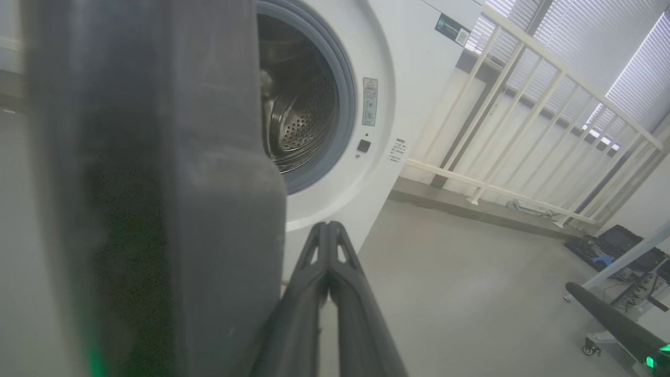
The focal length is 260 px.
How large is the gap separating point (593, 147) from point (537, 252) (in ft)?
3.241

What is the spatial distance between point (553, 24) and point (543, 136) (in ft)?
2.237

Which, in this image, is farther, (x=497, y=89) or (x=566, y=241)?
(x=566, y=241)

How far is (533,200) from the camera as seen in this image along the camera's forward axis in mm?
2001

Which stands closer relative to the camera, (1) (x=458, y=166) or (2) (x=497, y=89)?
(2) (x=497, y=89)

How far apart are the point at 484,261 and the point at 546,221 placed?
1.295 metres

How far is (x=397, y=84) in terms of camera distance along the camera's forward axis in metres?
0.447

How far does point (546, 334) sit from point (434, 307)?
515 mm

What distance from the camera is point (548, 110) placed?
5.317 ft

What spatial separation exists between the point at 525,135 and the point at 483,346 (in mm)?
1504

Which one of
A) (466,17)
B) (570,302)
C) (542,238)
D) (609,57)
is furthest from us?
(542,238)

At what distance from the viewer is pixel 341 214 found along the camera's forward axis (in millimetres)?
570

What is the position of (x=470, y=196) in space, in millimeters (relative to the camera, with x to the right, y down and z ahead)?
(1015, -49, 1923)

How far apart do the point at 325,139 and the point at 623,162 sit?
2877 mm

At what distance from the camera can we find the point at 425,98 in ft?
1.547

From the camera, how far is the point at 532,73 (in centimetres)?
145.3

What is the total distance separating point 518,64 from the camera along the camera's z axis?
1.432 meters

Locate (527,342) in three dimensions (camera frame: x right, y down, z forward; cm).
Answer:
(69.4, 50.3, 90.7)

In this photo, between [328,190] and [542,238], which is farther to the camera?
[542,238]

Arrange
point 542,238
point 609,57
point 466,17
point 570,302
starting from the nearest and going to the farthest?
point 466,17 < point 570,302 < point 609,57 < point 542,238

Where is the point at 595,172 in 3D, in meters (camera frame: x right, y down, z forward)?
(2.130, -0.259, 2.024)

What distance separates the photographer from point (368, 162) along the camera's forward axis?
0.537 meters

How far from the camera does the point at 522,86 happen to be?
1504 millimetres
